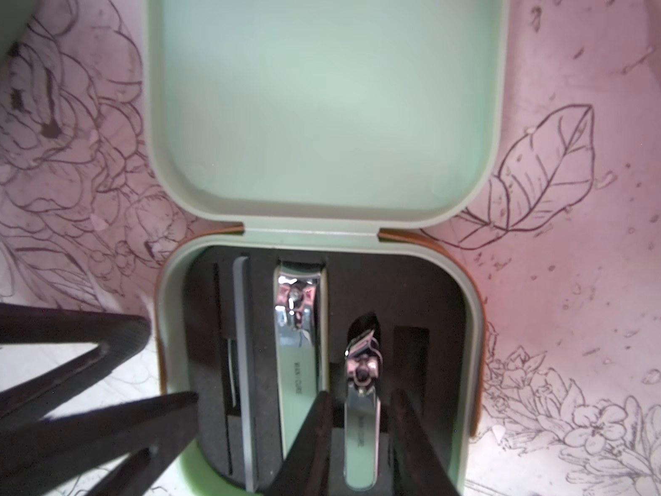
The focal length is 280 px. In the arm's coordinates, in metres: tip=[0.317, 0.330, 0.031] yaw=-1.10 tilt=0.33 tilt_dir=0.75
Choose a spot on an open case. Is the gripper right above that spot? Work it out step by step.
Open case: pixel (472, 348)
Where the gripper would land: (363, 397)
Error right in the image ≈ 0.036 m
Error up in the image ≈ 0.020 m
Image right, in the arm's axes = (cos(yaw), sin(yaw)) = (cos(-1.10), sin(-1.10)) = (0.454, -0.891)
Image up, in the arm's axes = (-sin(yaw), cos(yaw)) = (0.891, 0.454)
Move = error right × image right + error up × image up = 0.036 × (0.454, -0.891) + 0.020 × (0.891, 0.454) = (0.034, -0.023) m
New position = tip + move = (0.317, 0.330) + (0.034, -0.023) = (0.351, 0.307) m
Distance to move = √(0.034² + (-0.023)²) = 0.041 m
Lined up (within 0.02 m)? 0.041 ≥ 0.02, so no
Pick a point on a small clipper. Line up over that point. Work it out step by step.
Small clipper: pixel (361, 432)
Where the gripper would land: (363, 397)
Error right in the image ≈ -0.001 m
Error up in the image ≈ -0.014 m
Image right, in the arm's axes = (cos(yaw), sin(yaw)) = (cos(-1.10), sin(-1.10)) = (0.454, -0.891)
Image up, in the arm's axes = (-sin(yaw), cos(yaw)) = (0.891, 0.454)
Move = error right × image right + error up × image up = -0.001 × (0.454, -0.891) + (-0.014) × (0.891, 0.454) = (-0.013, -0.005) m
New position = tip + move = (0.317, 0.330) + (-0.013, -0.005) = (0.304, 0.325) m
Distance to move = √((-0.013)² + (-0.005)²) = 0.014 m
Lined up before the move (within 0.02 m)? 0.014 < 0.02, so yes
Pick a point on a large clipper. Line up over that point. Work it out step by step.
Large clipper: pixel (299, 348)
Where the gripper would land: (363, 397)
Error right in the image ≈ -0.023 m
Error up in the image ≈ 0.017 m
Image right, in the arm's axes = (cos(yaw), sin(yaw)) = (cos(-1.10), sin(-1.10)) = (0.454, -0.891)
Image up, in the arm's axes = (-sin(yaw), cos(yaw)) = (0.891, 0.454)
Move = error right × image right + error up × image up = -0.023 × (0.454, -0.891) + 0.017 × (0.891, 0.454) = (0.005, 0.028) m
New position = tip + move = (0.317, 0.330) + (0.005, 0.028) = (0.322, 0.358) m
Distance to move = √(0.005² + 0.028²) = 0.028 m
Lined up before the move (within 0.02 m)? 0.028 ≥ 0.02, so no
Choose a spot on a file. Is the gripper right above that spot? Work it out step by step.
File: pixel (243, 348)
Where the gripper would land: (363, 397)
Error right in the image ≈ -0.044 m
Error up in the image ≈ 0.016 m
Image right, in the arm's axes = (cos(yaw), sin(yaw)) = (cos(-1.10), sin(-1.10)) = (0.454, -0.891)
Image up, in the arm's axes = (-sin(yaw), cos(yaw)) = (0.891, 0.454)
Move = error right × image right + error up × image up = -0.044 × (0.454, -0.891) + 0.016 × (0.891, 0.454) = (-0.006, 0.046) m
New position = tip + move = (0.317, 0.330) + (-0.006, 0.046) = (0.311, 0.376) m
Distance to move = √((-0.006)² + 0.046²) = 0.046 m
Lined up (within 0.02 m)? 0.046 ≥ 0.02, so no
